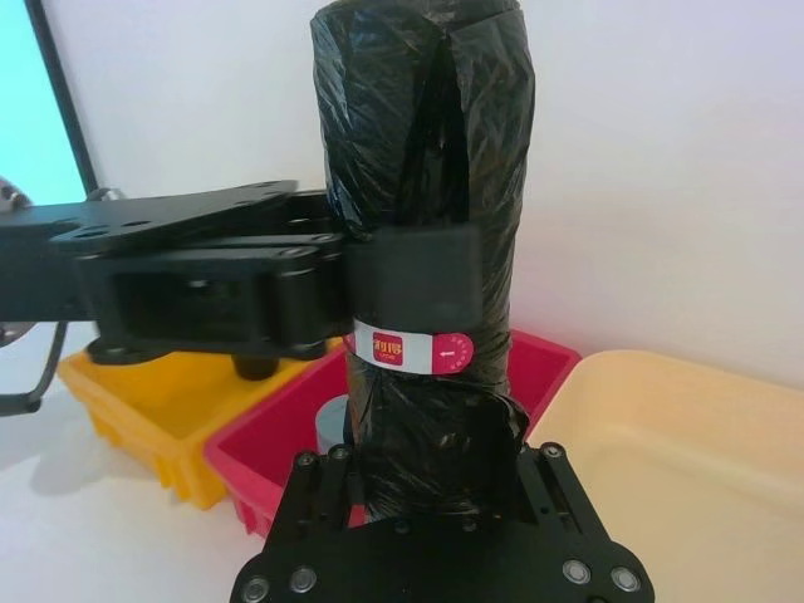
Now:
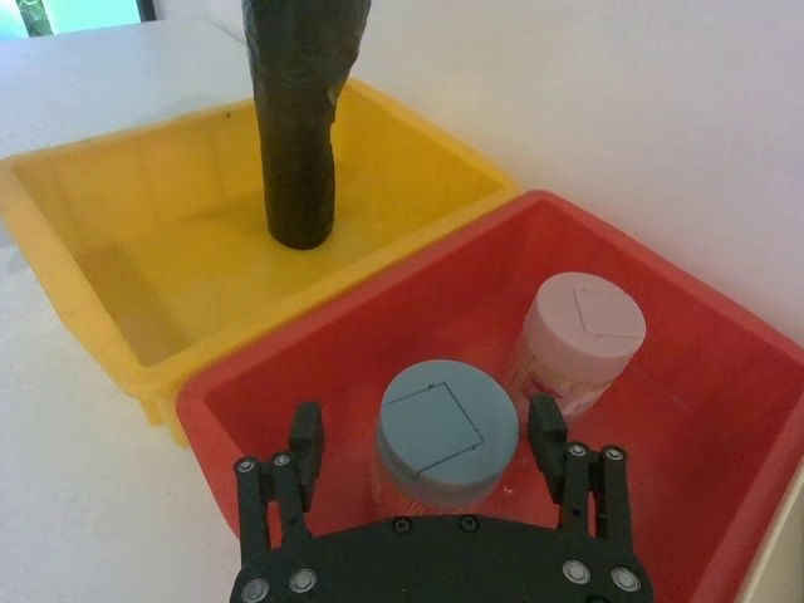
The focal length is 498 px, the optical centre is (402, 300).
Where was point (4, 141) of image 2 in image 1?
[33, 363]
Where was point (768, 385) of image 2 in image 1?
[557, 374]
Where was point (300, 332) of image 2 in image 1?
[267, 405]
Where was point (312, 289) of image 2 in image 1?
[270, 384]
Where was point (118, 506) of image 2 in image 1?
[168, 552]
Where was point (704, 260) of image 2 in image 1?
[516, 318]
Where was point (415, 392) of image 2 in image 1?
[334, 411]
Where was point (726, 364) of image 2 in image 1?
[535, 371]
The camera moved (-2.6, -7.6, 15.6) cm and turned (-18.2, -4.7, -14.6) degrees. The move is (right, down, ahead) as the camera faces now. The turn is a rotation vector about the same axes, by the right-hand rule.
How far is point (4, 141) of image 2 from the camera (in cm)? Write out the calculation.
Same point in image 1: (33, 363)
Lens distortion: small
Corrected for the turn = (33, 363) rotated by (18.2, 4.7, 14.6) degrees = (96, 116)
Parallax in x = 96 − 4 = 92 px
Pixels from centre = 96 − 402 = -306 px
Depth = (focal length × move right − pixels from centre × move ahead) ÷ parallax = (498 × (-2.6) − (-306) × 15.6) ÷ 92 = (-1294.8 − (-4773.6)) ÷ 92 = 3478.8 ÷ 92 = 37.8 cm
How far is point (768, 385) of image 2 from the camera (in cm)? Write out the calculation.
Same point in image 1: (557, 374)
Lens distortion: small
Corrected for the turn = (557, 374) rotated by (18.2, 4.7, 14.6) degrees = (597, 259)
Parallax in x = 597 − 768 = -171 px
Pixels from centre = 597 − 402 = 195 px
Depth = (focal length × move right − pixels from centre × move ahead) ÷ parallax = (498 × (-2.6) − 195 × 15.6) ÷ (-171) = (-1294.8 − 3042) ÷ (-171) = -4336.8 ÷ (-171) = 25.4 cm
